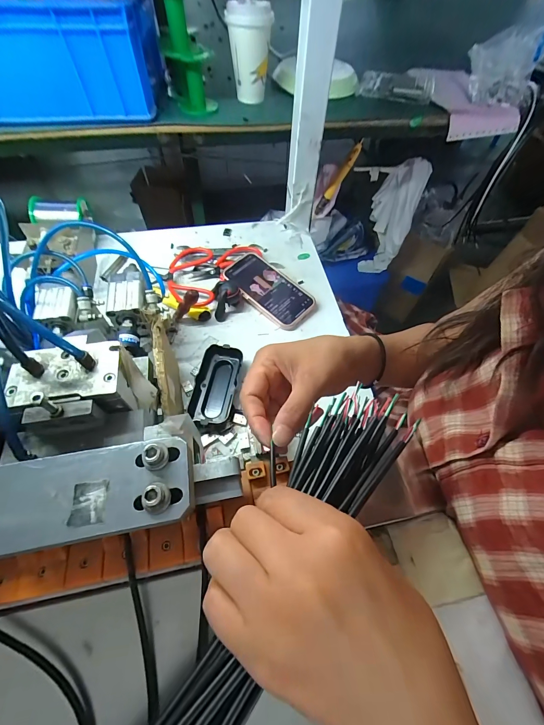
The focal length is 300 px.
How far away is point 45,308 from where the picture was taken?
0.332 metres

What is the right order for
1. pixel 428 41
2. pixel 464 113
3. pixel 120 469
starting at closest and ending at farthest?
pixel 120 469 → pixel 464 113 → pixel 428 41

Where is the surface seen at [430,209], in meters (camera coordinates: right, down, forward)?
(0.558, -0.540, 1.059)

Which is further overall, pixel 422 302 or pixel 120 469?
pixel 422 302

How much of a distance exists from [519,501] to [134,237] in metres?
0.624

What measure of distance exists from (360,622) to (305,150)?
0.555m

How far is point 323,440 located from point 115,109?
0.589 m

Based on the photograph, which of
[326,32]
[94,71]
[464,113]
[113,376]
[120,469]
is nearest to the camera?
[120,469]

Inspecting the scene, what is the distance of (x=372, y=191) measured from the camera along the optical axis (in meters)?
0.864

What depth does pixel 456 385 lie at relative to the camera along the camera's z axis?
0.247 metres

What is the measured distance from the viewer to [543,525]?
0.512 feet

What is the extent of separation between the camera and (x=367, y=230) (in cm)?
103.1

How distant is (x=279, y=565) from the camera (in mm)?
123

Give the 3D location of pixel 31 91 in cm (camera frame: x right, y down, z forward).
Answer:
(-35.9, -40.4, 44.8)

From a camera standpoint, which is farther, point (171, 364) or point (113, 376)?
point (171, 364)

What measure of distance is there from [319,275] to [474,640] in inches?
19.04

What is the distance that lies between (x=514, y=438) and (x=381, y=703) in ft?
0.544

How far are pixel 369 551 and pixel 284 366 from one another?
13.9 cm

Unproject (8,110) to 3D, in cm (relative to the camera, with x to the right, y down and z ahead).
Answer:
(-40.4, -38.6, 45.9)

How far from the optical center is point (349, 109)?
0.567 metres

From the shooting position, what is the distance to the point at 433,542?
21.0 centimetres

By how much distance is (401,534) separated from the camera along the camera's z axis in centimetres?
21.0

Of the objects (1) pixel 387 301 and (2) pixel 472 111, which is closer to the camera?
(2) pixel 472 111
